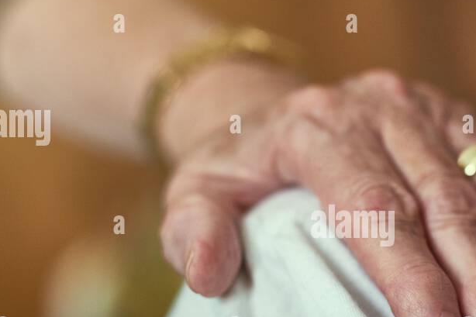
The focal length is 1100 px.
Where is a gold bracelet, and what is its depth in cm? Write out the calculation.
Position in the image: (204, 57)
Edge pixels: (143, 105), (270, 35)
Size in pixels = √((270 − 143)² + (105 − 35)²) = 145 px
Actual size ≈ 6.0 cm
Depth = focal length × actual size ÷ size in pixels = 1100 × 6.0 ÷ 145 = 45.5 cm
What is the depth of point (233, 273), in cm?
32.2
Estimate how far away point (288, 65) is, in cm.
45.6
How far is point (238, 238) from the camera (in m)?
0.331
